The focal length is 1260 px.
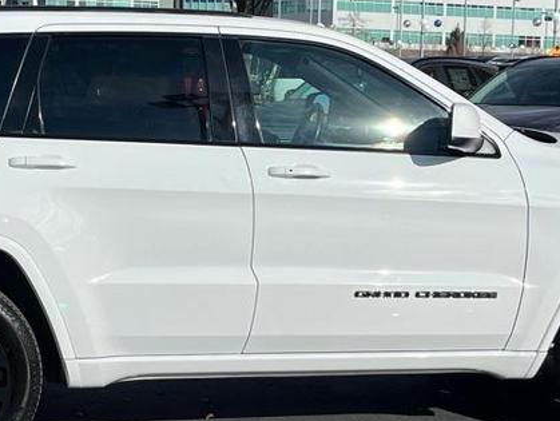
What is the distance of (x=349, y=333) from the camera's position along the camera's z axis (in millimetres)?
5254

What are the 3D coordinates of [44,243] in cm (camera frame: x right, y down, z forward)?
(-93, 13, 490)

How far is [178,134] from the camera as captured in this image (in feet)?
16.7

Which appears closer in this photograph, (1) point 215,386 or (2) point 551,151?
(2) point 551,151

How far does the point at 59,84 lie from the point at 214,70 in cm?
65

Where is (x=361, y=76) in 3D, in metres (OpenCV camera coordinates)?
(0.35, -0.57, 5.37)

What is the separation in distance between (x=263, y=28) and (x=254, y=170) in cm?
68

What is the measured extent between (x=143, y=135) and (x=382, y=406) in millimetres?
2132

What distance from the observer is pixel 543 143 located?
5674 mm

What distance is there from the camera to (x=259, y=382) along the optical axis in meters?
6.79

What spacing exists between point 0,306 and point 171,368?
752 millimetres

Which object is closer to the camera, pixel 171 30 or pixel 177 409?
pixel 171 30

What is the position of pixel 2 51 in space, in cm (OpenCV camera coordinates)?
(-114, -65, 509)

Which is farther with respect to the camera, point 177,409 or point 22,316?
point 177,409

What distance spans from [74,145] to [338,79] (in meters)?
1.17

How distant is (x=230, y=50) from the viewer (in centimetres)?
528

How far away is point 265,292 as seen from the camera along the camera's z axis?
5103mm

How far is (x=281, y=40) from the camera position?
5.36m

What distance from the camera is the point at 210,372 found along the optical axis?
17.1 feet

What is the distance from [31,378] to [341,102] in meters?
1.72

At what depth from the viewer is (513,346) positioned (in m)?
5.48
